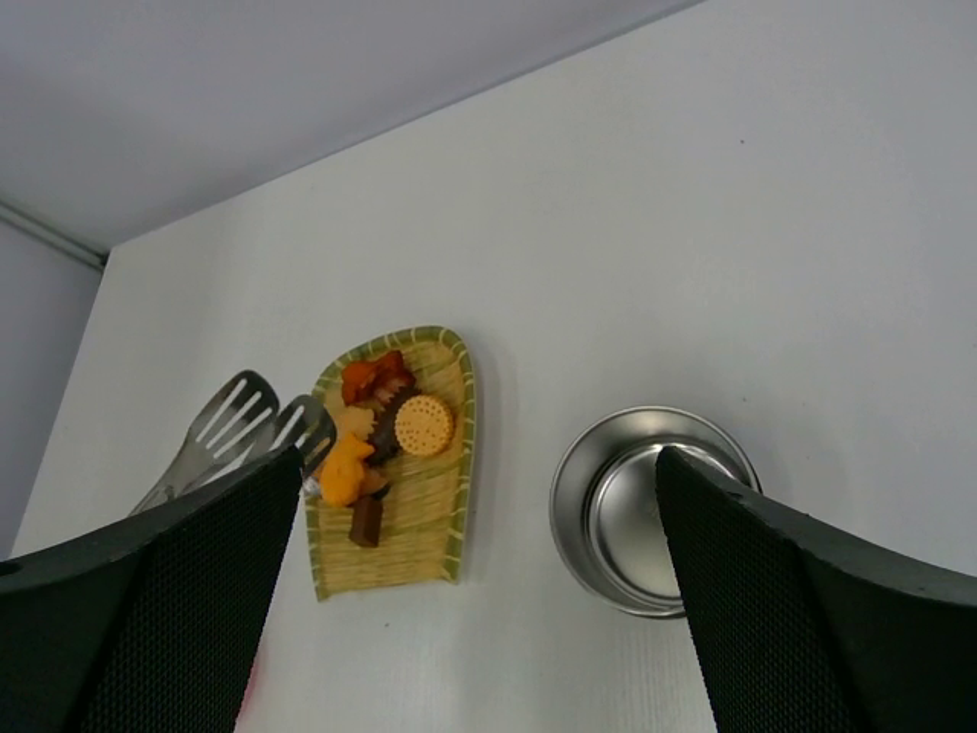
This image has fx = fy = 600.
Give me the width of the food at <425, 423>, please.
approximately 4.8 cm
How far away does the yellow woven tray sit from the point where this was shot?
approximately 45.5 cm
